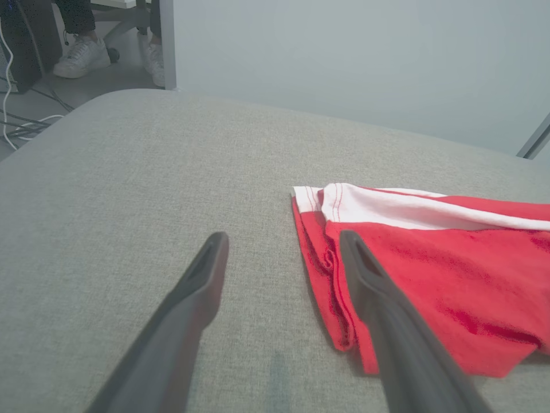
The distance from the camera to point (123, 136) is 29.9 centimetres.
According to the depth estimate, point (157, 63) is 150.7 centimetres from the camera.
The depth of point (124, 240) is 19.8 centimetres.
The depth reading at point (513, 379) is 16.1 centimetres.
